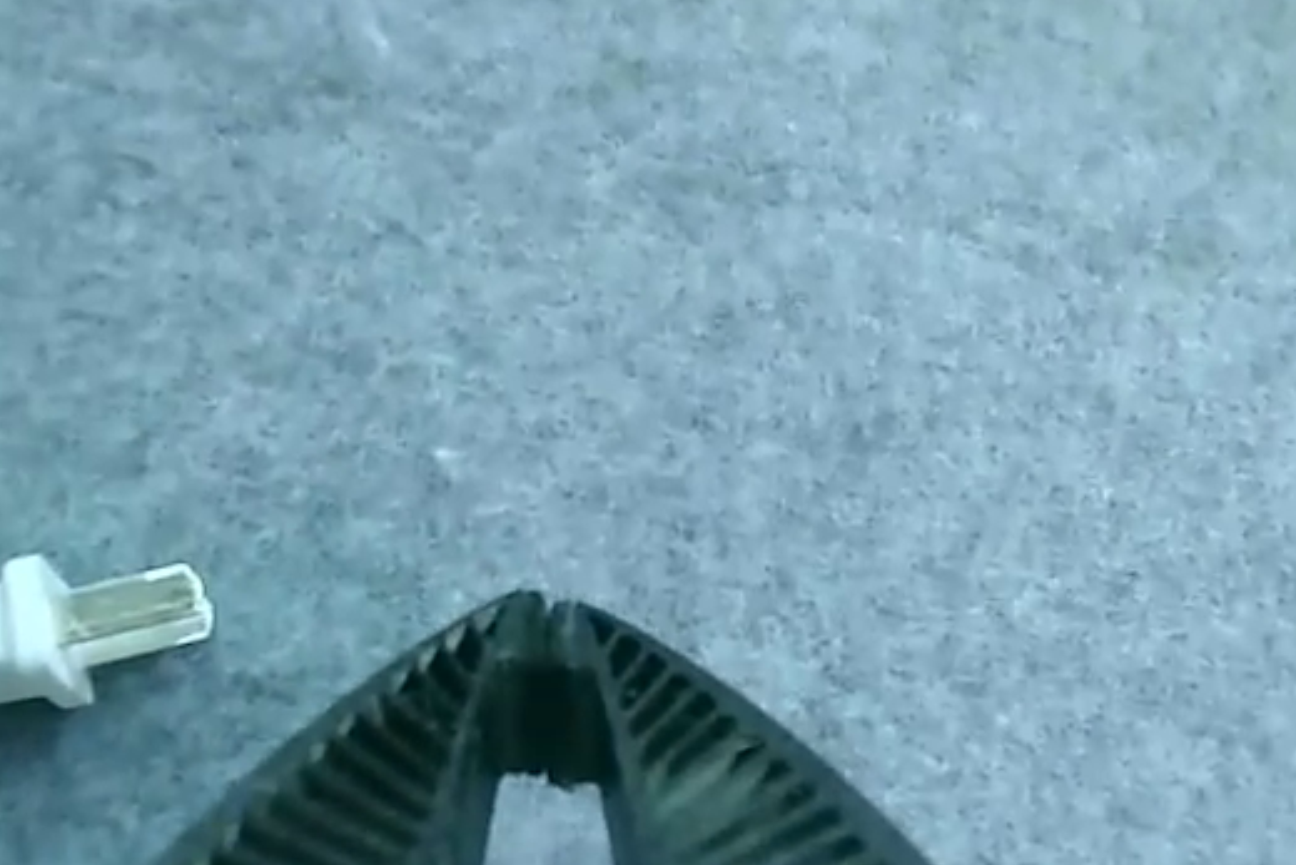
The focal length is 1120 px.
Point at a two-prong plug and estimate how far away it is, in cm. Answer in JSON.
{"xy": [21, 641], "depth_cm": 12.1}
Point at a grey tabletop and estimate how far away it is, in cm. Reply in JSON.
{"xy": [930, 185], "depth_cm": 19.0}
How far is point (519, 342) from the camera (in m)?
0.165
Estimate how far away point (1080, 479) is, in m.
0.178
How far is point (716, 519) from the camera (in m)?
0.163
